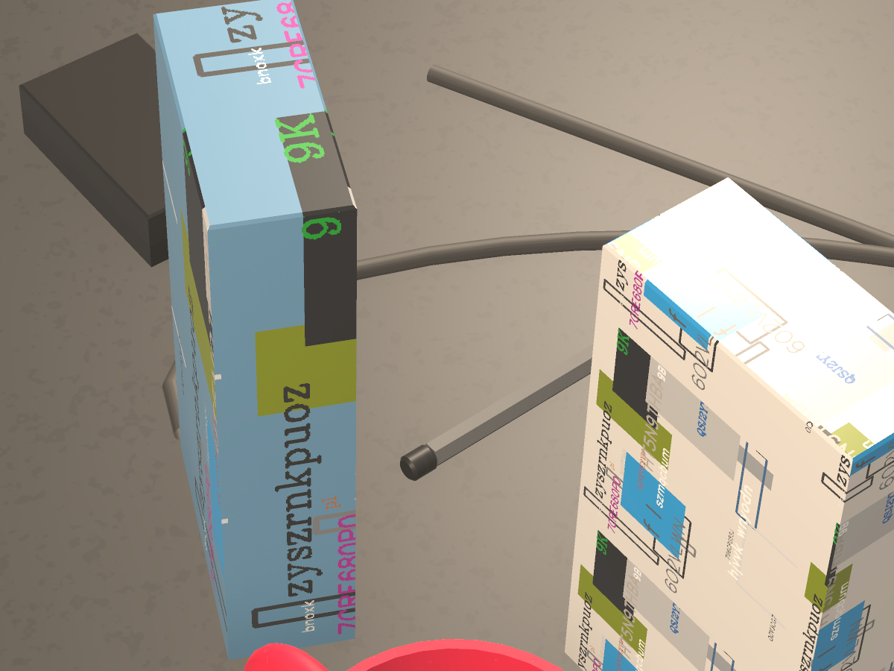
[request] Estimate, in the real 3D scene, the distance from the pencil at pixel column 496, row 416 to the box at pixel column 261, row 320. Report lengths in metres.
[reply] ~0.170 m.
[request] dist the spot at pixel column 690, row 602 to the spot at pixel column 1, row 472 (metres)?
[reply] ~0.232 m.
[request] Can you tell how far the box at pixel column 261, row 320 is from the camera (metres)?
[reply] ~0.702 m.
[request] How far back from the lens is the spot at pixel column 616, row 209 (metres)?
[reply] ~0.934 m.
